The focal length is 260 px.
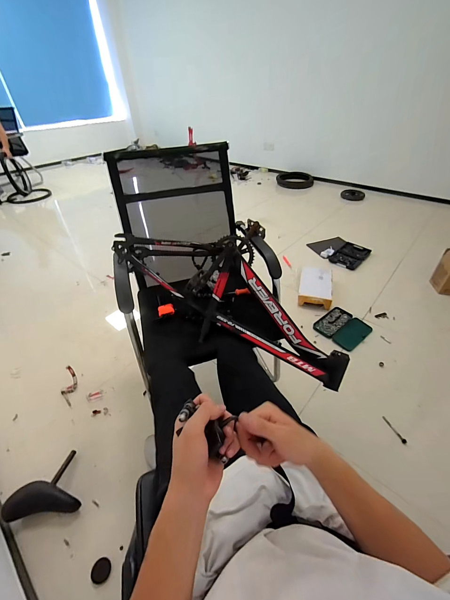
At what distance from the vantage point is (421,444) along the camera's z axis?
1.04 m

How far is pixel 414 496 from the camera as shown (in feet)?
3.04

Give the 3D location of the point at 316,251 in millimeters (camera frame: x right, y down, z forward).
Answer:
(743, -395, 2135)

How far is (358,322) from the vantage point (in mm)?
1510

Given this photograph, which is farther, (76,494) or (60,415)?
(60,415)

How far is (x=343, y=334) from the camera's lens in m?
1.45

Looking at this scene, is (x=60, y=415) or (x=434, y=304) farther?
(x=434, y=304)

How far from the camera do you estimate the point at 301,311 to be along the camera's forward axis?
160.3 cm

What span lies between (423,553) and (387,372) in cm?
109.3

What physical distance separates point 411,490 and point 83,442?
1.25m

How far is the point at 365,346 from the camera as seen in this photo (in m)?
1.37

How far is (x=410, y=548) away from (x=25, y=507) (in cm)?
108.8

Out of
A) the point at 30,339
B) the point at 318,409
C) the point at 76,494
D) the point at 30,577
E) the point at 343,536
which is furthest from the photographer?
the point at 30,339

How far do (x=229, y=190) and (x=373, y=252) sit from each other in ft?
5.23

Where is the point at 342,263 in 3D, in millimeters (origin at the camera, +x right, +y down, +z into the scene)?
(877, -271, 1957)

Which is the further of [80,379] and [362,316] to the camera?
[362,316]

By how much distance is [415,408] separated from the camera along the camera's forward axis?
1.15 meters

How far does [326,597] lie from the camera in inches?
10.52

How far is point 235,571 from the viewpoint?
0.30 m

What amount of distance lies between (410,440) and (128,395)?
1191 mm

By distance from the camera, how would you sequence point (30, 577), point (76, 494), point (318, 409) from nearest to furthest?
1. point (30, 577)
2. point (76, 494)
3. point (318, 409)

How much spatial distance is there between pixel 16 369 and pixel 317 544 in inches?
60.92

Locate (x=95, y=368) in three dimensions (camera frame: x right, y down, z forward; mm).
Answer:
(-650, 345, 1318)
